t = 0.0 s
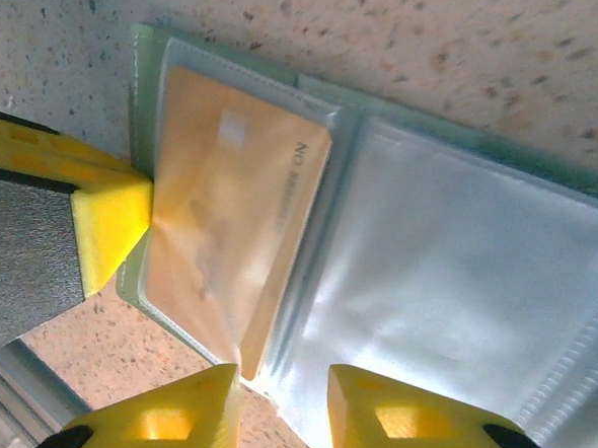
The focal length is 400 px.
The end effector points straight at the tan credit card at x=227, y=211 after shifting 1.6 cm to the left and 2.8 cm up.
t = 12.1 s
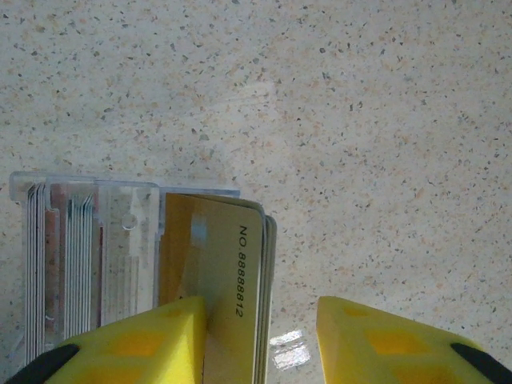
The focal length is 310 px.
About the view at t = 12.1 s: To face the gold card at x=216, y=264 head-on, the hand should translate 1.5 cm to the left and 0.7 cm up.
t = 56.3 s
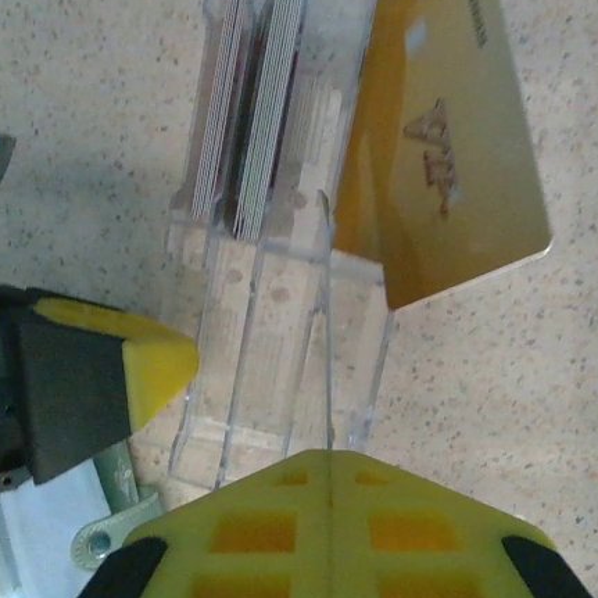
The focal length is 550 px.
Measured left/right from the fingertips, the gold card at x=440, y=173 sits 2.8 cm to the right.
